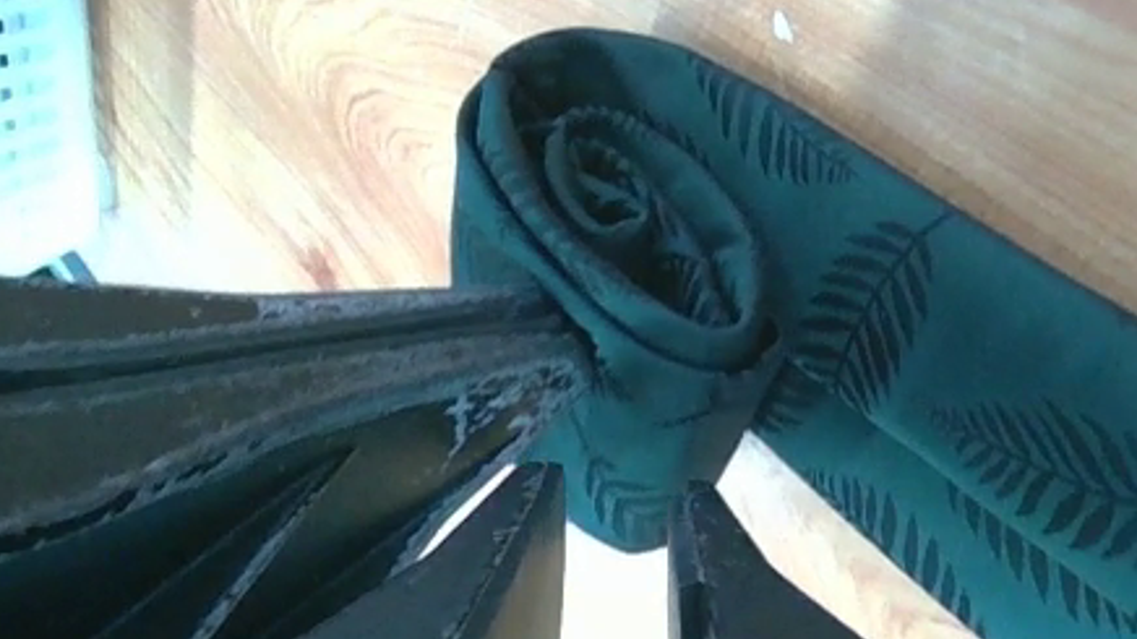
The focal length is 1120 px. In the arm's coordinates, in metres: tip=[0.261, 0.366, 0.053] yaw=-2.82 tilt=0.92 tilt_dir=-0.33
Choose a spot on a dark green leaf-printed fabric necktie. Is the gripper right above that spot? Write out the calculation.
Dark green leaf-printed fabric necktie: pixel (1117, 504)
Spot straight below the gripper: (639, 478)
Error right in the image ≈ 0.056 m
Error up in the image ≈ 0.010 m (measured in the arm's xy plane; from this camera angle, the point appears below the landing spot)
Image right, in the arm's axes = (cos(yaw), sin(yaw)) = (cos(-2.82), sin(-2.82)) = (-0.949, -0.316)
Image up, in the arm's axes = (-sin(yaw), cos(yaw)) = (0.316, -0.949)
Move = error right · image right + error up · image up = 0.056 · (-0.949, -0.316) + 0.010 · (0.316, -0.949) = (-0.050, -0.027) m
Target = tip + move = (0.261, 0.366) + (-0.050, -0.027) = (0.211, 0.339) m
Length of the move = √((-0.050)² + (-0.027)²) = 0.057 m
Lined up (within 0.02 m)? 0.057 ≥ 0.02, so no
